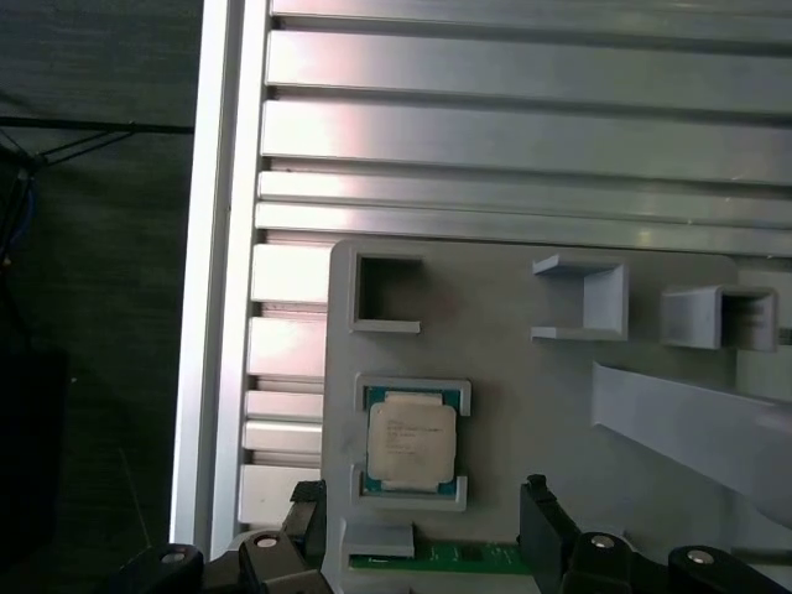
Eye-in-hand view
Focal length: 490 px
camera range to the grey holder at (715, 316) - 21.9 centimeters
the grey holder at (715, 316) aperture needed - 2.9 centimeters
